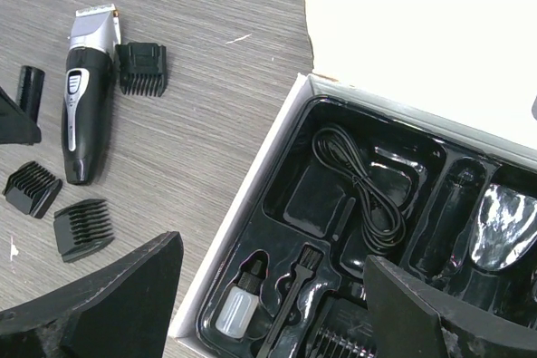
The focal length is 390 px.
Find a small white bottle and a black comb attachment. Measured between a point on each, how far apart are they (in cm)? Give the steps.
Small white bottle: at (238, 310), depth: about 26.5 cm
Black comb attachment: at (81, 222), depth: about 35.2 cm
Gap across the image: about 16.1 cm
Depth gap = 35.2 - 26.5 = 8.7 cm
Distance = sqrt(gap across the image^2 + depth gap^2) = sqrt(16.1^2 + 8.7^2) = 18.3 cm
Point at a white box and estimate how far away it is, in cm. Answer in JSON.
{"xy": [459, 103], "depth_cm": 25.7}
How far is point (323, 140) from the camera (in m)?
0.301
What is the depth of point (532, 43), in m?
0.264
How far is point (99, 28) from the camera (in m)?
0.369
